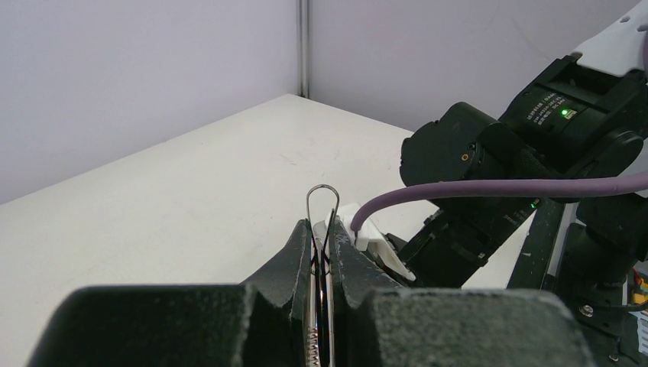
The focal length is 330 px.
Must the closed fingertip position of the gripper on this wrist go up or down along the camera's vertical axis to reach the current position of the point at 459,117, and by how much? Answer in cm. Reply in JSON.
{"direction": "up", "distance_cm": 6.3}

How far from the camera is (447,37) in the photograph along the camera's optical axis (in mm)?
697

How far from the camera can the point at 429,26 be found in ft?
2.321

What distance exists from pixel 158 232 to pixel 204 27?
0.448 m

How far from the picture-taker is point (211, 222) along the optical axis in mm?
514

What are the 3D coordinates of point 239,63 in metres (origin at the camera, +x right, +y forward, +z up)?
(-0.213, 0.795, 0.297)

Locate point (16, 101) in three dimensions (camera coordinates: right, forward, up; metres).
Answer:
(-0.484, 0.508, 0.132)

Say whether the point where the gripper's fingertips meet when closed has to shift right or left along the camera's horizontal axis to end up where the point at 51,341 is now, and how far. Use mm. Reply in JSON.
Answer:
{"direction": "left", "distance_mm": 24}

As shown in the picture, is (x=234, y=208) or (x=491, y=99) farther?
(x=491, y=99)

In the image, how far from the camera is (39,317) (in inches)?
14.86

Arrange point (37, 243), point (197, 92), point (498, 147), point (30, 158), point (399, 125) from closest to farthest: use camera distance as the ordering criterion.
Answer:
point (498, 147) → point (37, 243) → point (30, 158) → point (197, 92) → point (399, 125)

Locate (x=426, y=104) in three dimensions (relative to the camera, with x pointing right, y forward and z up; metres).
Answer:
(0.237, 0.792, 0.196)

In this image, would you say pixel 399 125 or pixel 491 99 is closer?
pixel 491 99

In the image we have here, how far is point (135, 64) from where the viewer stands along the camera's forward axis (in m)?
0.617

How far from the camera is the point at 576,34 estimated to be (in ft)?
1.879

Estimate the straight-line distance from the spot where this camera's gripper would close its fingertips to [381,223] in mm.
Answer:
382

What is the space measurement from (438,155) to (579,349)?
195 mm

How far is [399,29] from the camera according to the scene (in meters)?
0.749

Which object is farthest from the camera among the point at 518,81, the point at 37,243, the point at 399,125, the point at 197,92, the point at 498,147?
the point at 399,125

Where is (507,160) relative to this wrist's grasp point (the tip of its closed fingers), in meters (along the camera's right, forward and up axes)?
(0.119, 0.065, 0.035)

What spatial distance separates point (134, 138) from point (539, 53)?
81.0 cm

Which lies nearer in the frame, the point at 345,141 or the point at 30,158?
the point at 30,158

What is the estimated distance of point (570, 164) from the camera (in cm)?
21.1

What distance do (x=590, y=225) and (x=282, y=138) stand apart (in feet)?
1.864

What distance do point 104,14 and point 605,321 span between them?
0.846 meters

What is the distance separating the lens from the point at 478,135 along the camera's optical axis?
0.206 metres

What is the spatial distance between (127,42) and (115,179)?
0.249 metres
